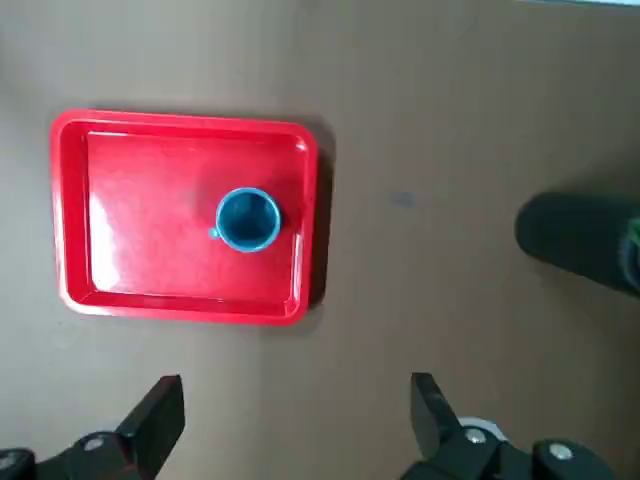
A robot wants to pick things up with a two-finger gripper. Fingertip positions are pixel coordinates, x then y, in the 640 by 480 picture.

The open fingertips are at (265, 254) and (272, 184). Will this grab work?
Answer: Yes

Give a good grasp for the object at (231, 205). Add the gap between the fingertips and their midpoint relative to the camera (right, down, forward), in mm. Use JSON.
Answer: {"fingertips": [[231, 187], [272, 247]], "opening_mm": 90, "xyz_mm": [-86, -30, 481]}

